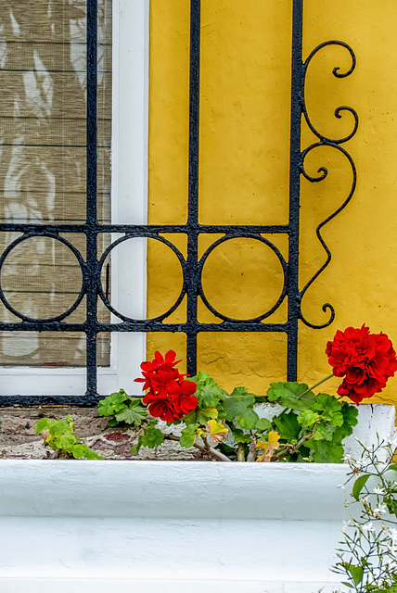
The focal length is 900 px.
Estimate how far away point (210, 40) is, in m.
1.318
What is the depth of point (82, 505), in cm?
113.9
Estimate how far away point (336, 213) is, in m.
1.288
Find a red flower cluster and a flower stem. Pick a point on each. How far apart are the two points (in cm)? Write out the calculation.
Red flower cluster: at (167, 388), depth ≈ 114.6 cm
Flower stem: at (315, 385), depth ≈ 119.6 cm
Gap in the image plane ≈ 19.6 cm
Depth gap = 119.6 - 114.6 = 5.0 cm
Total distance = √(gap in the image plane² + depth gap²) = √(19.6² + 5.0²) = 20.2 cm
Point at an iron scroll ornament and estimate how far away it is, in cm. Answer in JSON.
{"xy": [324, 171], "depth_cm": 127.9}
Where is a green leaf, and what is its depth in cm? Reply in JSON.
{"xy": [289, 395], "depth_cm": 121.9}
